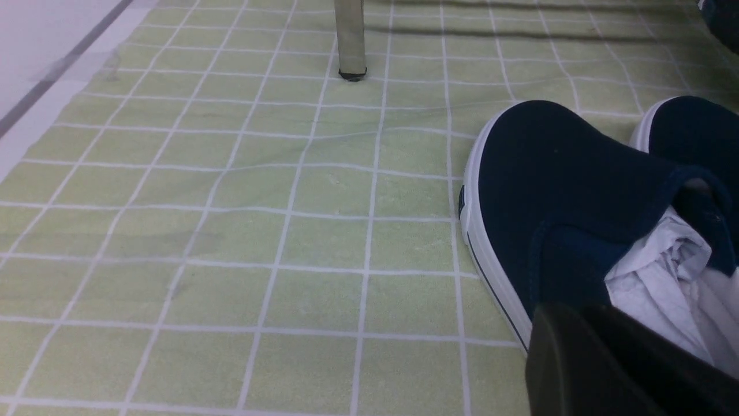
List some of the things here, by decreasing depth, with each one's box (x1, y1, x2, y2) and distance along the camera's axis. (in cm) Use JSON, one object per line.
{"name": "navy blue shoe", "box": [630, 96, 739, 266], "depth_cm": 30.4}
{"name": "navy blue shoe", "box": [459, 101, 729, 351], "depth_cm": 23.9}

